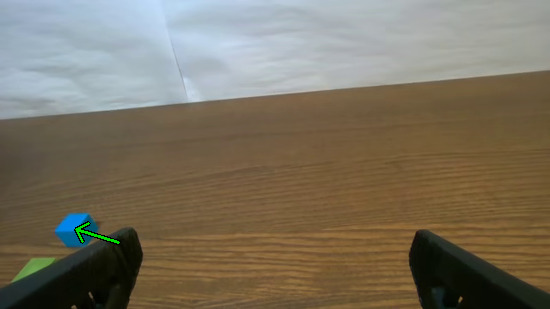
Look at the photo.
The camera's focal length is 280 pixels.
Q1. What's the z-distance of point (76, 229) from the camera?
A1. 12.3 inches.

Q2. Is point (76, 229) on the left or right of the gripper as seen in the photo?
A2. Left.

